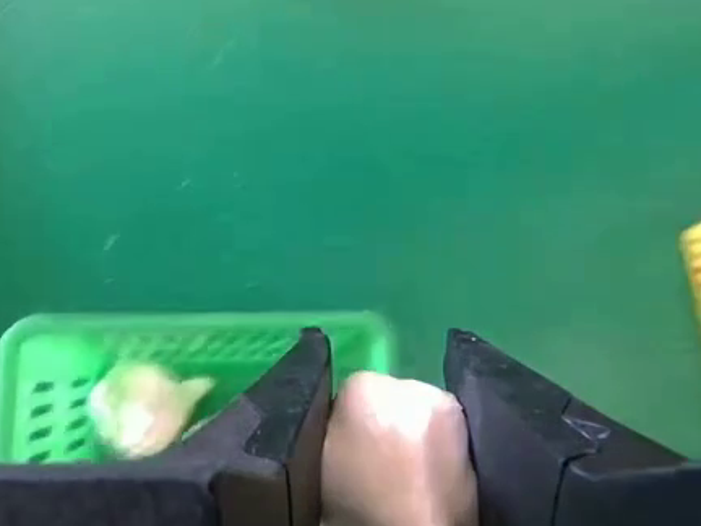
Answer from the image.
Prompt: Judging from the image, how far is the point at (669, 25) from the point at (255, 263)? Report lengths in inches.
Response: 11.0

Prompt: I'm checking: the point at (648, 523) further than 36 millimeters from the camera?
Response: Yep.

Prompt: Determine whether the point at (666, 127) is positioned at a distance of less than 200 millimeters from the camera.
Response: Nope.

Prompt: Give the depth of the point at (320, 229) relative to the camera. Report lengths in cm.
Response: 23.9

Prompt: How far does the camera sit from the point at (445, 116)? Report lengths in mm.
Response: 264

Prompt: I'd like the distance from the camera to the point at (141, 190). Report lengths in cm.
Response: 22.5

